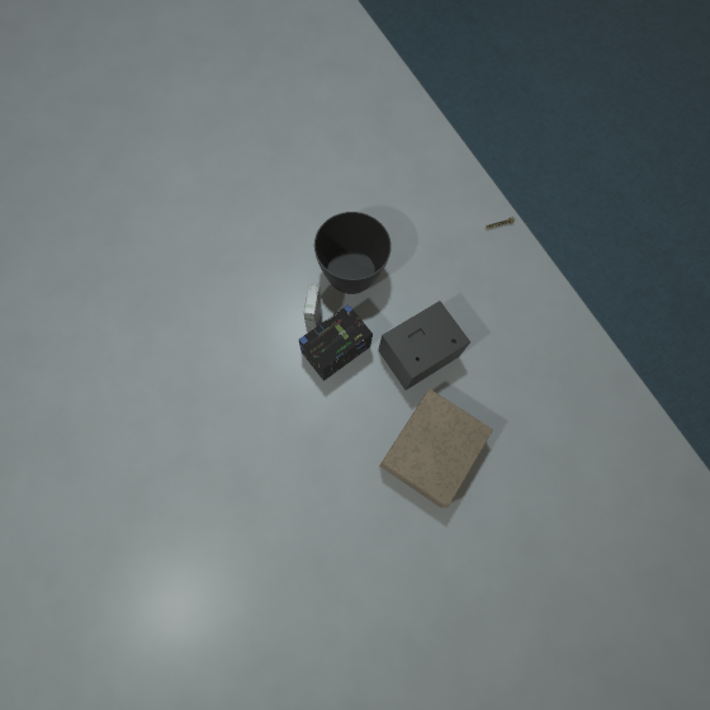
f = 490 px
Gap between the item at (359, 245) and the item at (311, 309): 1.8 centimeters
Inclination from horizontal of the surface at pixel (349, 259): 0°
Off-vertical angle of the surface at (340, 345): 89°
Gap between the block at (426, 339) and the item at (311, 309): 7.7 centimeters
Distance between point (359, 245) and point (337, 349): 15.7 centimeters
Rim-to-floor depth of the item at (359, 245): 6.4 centimeters
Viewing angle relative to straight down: 18°
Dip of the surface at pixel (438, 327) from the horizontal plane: 0°
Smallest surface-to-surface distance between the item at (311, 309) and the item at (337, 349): 0.8 centimeters
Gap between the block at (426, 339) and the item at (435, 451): 1.7 centimeters
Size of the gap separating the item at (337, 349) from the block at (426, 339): 1.0 centimeters
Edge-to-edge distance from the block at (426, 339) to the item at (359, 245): 6.3 centimeters
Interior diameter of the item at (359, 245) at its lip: 8.5 centimeters
